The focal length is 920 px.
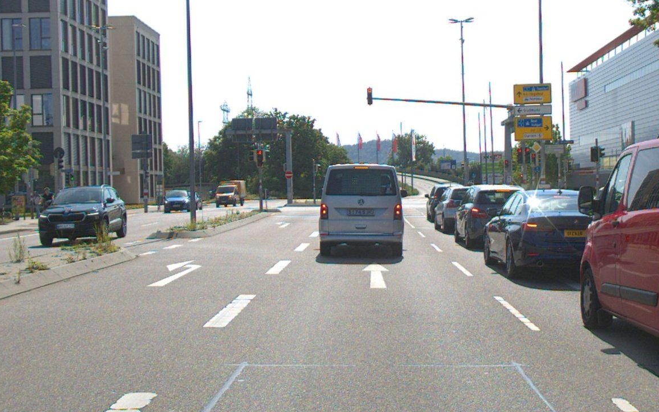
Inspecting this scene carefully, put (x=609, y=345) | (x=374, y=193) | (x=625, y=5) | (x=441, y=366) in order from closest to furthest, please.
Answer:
(x=441, y=366) → (x=609, y=345) → (x=374, y=193) → (x=625, y=5)

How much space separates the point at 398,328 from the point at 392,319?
67cm

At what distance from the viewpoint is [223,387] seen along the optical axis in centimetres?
700

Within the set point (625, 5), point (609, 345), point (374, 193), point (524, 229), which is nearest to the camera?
point (609, 345)

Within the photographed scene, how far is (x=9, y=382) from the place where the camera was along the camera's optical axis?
717 cm

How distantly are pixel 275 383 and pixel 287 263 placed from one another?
36.4 ft

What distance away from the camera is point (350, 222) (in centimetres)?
1952

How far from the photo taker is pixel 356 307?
11.4 metres

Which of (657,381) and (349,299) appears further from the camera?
(349,299)

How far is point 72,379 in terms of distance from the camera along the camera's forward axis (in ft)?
23.7

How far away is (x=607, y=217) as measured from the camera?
939 centimetres

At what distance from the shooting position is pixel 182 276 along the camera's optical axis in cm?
1548

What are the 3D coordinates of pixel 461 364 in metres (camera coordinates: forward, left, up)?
(7.94, -1.14, -1.31)

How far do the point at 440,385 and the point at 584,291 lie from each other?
3.67 meters

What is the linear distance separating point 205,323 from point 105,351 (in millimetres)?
1821

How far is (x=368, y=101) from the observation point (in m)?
48.0

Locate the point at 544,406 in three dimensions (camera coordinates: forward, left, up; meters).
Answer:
(6.43, -1.51, -1.35)

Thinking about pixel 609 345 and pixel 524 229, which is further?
pixel 524 229

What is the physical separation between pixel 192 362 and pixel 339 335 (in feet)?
6.69

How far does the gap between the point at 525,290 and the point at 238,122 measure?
62.9 m

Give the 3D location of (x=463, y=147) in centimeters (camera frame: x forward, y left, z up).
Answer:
(7481, -1101, 456)

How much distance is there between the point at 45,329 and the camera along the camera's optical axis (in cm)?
965

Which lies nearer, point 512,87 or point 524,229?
point 524,229
